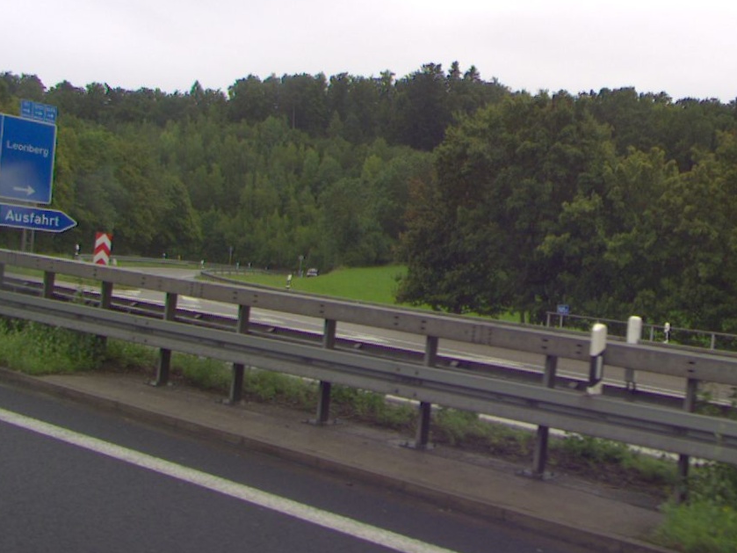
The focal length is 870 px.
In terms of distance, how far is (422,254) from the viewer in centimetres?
3877

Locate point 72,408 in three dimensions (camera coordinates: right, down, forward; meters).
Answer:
(-3.11, 1.38, 9.97)

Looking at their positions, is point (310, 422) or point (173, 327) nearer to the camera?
point (310, 422)

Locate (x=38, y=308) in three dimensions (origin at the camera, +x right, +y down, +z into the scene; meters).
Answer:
(-4.24, 0.42, 12.31)

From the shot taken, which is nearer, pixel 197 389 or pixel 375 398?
pixel 375 398

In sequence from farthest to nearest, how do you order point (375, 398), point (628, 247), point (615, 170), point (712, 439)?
point (615, 170), point (628, 247), point (375, 398), point (712, 439)

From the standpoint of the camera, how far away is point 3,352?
11.8m

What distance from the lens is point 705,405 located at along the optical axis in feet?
22.5

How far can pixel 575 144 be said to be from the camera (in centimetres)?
3383

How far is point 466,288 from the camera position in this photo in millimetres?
36051

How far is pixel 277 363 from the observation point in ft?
30.1

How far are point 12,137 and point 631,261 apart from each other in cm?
3437

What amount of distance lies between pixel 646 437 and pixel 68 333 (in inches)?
320

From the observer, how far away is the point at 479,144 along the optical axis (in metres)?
32.7

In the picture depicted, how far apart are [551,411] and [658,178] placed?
2466cm

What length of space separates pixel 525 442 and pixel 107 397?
4.63 m

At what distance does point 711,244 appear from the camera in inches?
1020

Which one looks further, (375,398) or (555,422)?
(375,398)

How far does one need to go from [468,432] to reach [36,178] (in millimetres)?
45423

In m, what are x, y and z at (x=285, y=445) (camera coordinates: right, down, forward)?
(-0.73, 1.48, 8.10)

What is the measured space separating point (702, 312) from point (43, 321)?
69.4 ft

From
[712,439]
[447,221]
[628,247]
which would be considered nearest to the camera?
[712,439]

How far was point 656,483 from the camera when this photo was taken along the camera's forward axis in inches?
288
